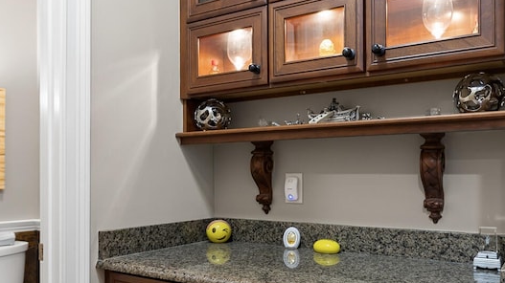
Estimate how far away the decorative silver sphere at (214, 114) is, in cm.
209.4
